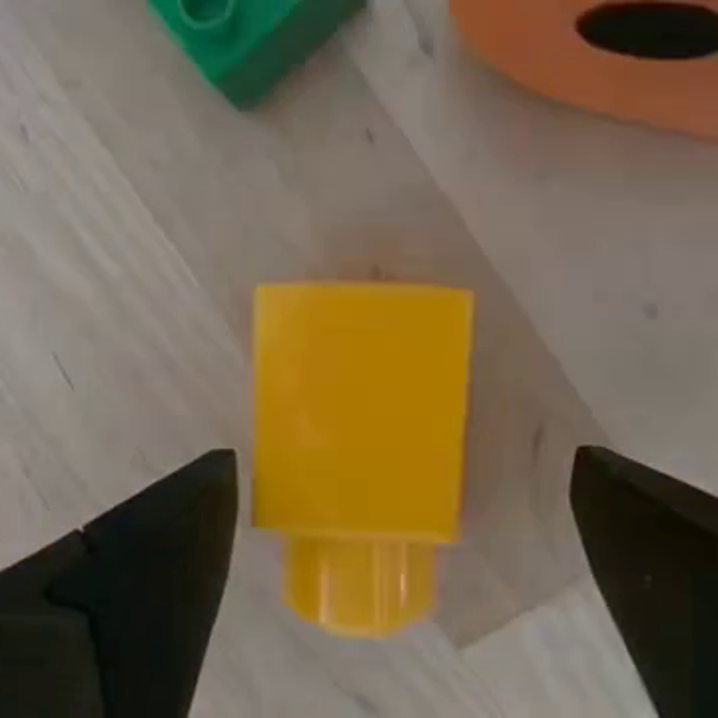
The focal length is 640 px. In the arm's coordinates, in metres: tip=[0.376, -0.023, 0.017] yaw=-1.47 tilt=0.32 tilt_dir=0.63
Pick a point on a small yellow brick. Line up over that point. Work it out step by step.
Small yellow brick: pixel (361, 431)
Where the gripper would land: (400, 472)
Error right in the picture: about -0.005 m
Error up in the picture: about 0.009 m
Picture right, in the arm's axes = (cos(yaw), sin(yaw)) = (cos(-1.47), sin(-1.47)) = (0.101, -0.995)
Picture up, in the arm's axes = (-sin(yaw), cos(yaw)) = (0.995, 0.101)
Move = error right * picture right + error up * picture up = -0.005 * (0.101, -0.995) + 0.009 * (0.995, 0.101) = (0.008, 0.006) m
Target = tip + move = (0.376, -0.023) + (0.008, 0.006) = (0.384, -0.017) m
Length of the move = sqrt(0.008^2 + 0.006^2) = 0.010 m
Lined up to begin with (within 0.02 m)? 0.010 < 0.02, so yes
